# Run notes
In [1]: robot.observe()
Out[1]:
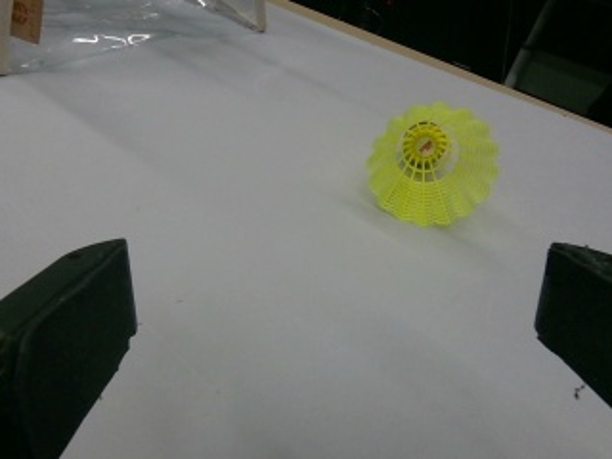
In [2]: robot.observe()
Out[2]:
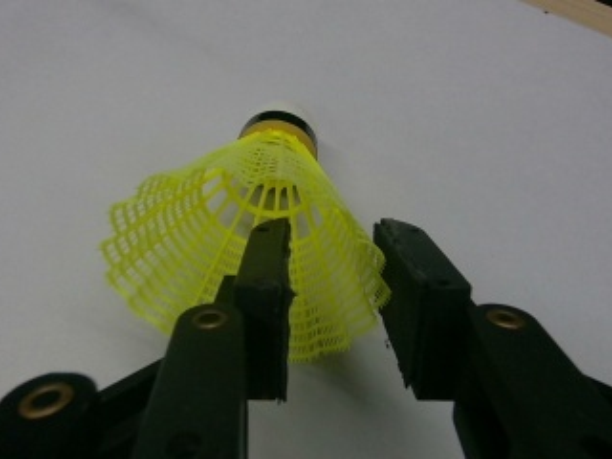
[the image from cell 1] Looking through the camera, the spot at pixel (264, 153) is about two hundred fifty-nine millimetres away.
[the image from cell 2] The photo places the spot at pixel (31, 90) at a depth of one hundred sixty-one millimetres.
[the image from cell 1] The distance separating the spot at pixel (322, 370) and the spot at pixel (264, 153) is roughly one hundred forty-six millimetres.
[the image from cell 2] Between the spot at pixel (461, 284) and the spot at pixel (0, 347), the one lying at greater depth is the spot at pixel (0, 347).
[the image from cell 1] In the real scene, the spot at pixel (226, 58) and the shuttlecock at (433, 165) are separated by two hundred fourteen millimetres, point to point.
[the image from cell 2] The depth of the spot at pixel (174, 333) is sixty-five millimetres.
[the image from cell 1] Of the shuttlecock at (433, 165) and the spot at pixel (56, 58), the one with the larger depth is the spot at pixel (56, 58).
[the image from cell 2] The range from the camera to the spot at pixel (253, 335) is seventy-three millimetres.
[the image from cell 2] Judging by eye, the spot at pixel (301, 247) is one hundred nine millimetres from the camera.
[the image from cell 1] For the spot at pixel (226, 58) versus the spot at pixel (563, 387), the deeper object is the spot at pixel (226, 58).
